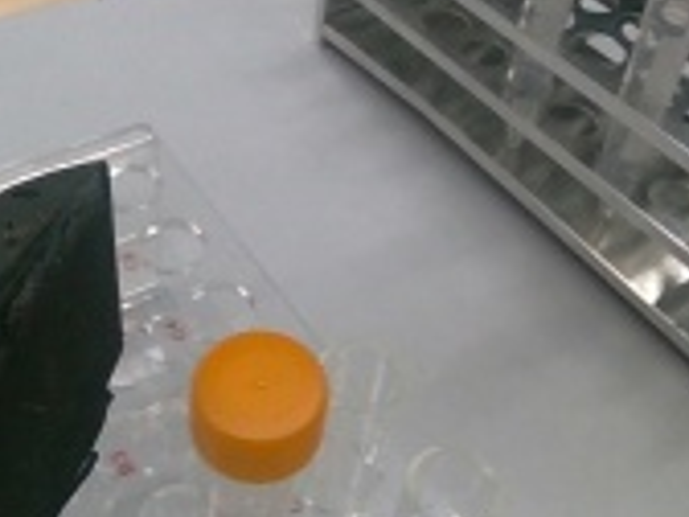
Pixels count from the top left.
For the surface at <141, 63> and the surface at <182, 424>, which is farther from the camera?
The surface at <141, 63>.
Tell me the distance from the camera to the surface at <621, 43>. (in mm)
298 millimeters.
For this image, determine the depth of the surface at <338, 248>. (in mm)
321 millimeters.
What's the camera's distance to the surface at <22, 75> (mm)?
366 millimeters.
